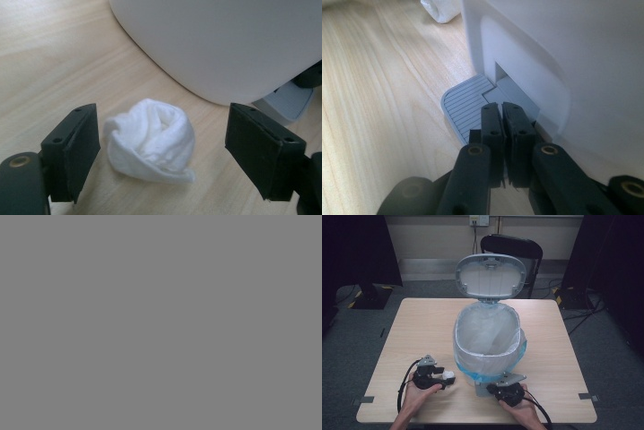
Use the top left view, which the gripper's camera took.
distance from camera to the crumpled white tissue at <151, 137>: 9.6 cm
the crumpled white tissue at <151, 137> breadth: 4.4 cm
